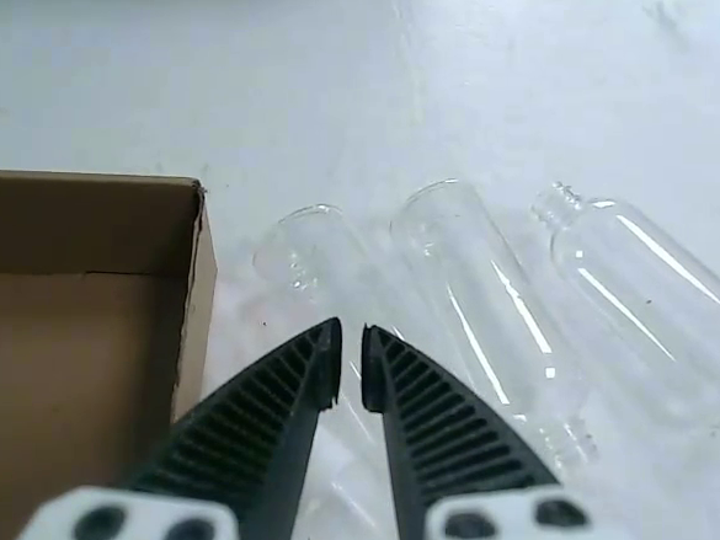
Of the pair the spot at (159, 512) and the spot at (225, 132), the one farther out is the spot at (225, 132).
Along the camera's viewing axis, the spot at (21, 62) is 32.0 cm out.
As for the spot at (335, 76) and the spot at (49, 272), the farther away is the spot at (335, 76).
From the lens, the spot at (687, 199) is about 30.5 cm away.
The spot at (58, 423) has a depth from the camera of 19.8 cm.
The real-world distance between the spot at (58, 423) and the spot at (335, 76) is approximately 24.3 cm.
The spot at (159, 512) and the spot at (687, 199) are 32.0 cm apart.
